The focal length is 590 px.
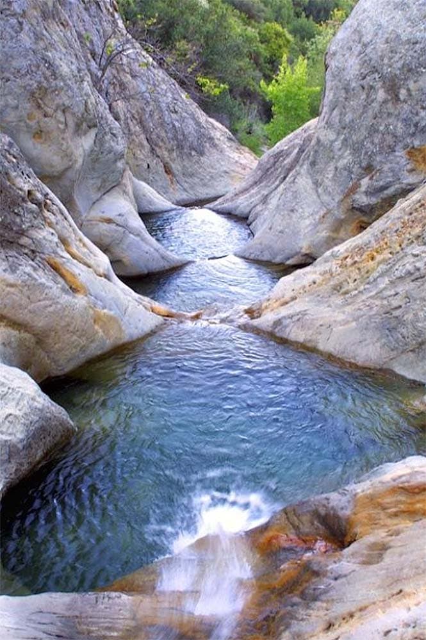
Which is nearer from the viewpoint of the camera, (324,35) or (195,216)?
(195,216)

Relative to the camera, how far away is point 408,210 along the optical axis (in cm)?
846

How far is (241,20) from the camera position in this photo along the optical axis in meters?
40.8

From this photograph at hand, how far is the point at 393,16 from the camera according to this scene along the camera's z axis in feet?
36.9

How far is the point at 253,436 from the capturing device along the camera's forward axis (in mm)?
6410

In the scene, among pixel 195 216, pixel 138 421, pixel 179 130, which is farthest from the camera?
pixel 179 130

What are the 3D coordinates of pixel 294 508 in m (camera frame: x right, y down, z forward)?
(0.68, 1.58, 4.94)

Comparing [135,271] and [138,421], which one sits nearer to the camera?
[138,421]

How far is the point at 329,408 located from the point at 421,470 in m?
2.40

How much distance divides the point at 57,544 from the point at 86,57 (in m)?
13.8

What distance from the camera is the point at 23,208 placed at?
742 centimetres

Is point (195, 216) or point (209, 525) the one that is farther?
point (195, 216)

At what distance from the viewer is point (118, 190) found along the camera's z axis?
14.2 m

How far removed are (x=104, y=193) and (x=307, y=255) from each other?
4866 millimetres

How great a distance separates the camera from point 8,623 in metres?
3.69

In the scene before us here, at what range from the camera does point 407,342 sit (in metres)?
7.54

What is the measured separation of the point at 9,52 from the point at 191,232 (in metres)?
8.74

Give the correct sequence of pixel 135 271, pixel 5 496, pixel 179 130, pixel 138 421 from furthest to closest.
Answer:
pixel 179 130, pixel 135 271, pixel 138 421, pixel 5 496

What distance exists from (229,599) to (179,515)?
4.20ft

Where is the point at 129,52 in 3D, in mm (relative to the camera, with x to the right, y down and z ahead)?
(-2968, -9553, 21031)

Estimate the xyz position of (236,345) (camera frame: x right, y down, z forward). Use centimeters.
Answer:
(34, 38, 876)

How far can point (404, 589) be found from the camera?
3.20 m

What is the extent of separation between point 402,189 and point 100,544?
30.2ft
